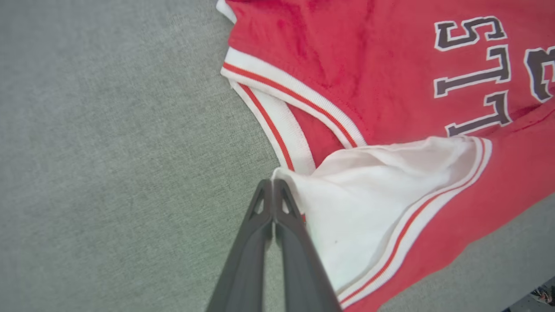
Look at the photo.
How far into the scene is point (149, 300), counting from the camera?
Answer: 14.1 centimetres.
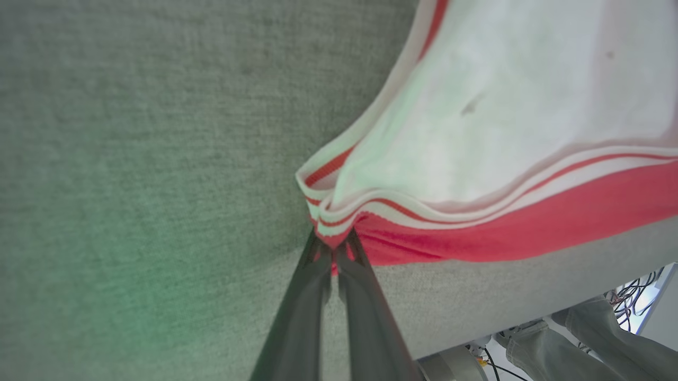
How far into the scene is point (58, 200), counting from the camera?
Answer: 5.8 centimetres.
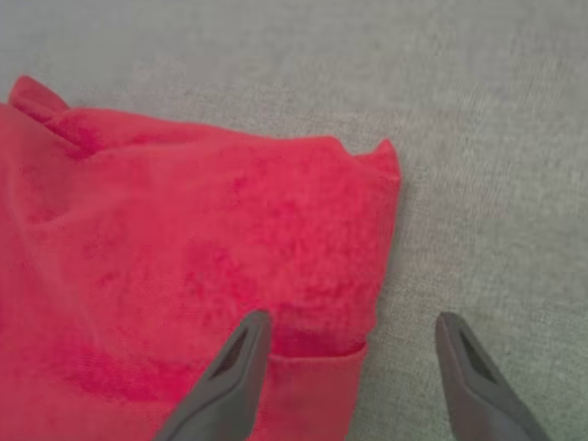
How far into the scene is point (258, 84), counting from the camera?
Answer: 20.4 centimetres.
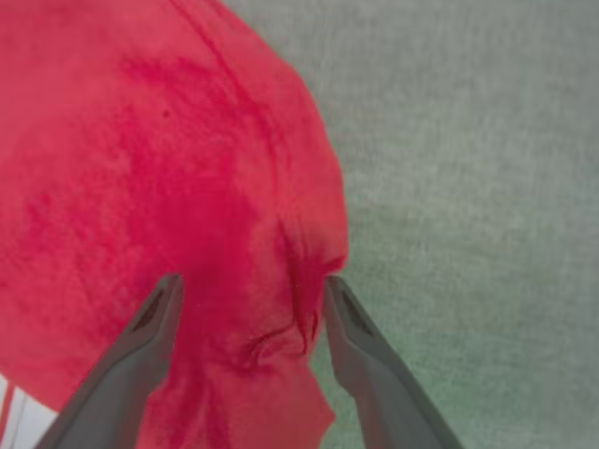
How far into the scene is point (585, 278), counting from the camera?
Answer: 12.4 centimetres.
